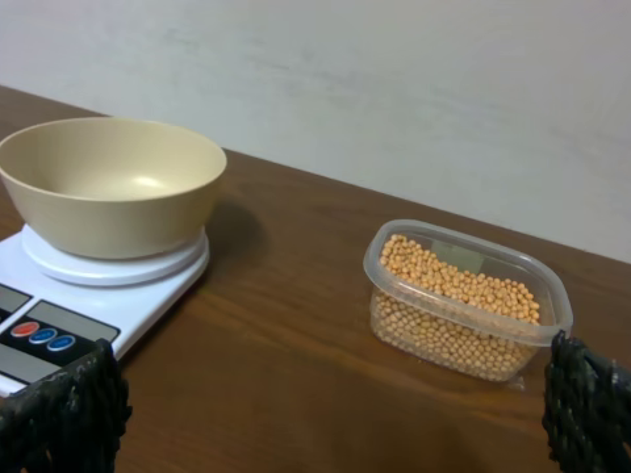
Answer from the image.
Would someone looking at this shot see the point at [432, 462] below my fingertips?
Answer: Yes.
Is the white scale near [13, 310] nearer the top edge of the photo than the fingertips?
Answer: Yes.
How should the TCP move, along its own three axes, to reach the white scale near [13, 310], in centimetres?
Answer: 21.6cm to the left; 9.7cm down; 16.9cm forward.
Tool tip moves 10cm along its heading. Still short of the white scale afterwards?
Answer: Yes.
